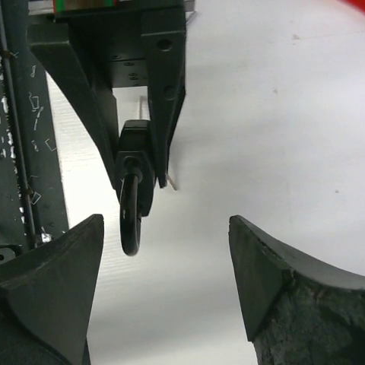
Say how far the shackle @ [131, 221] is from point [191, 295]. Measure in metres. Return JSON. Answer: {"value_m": 0.203}
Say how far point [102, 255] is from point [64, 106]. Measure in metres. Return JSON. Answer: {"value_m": 0.160}
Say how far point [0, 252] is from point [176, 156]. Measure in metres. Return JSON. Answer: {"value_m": 0.205}
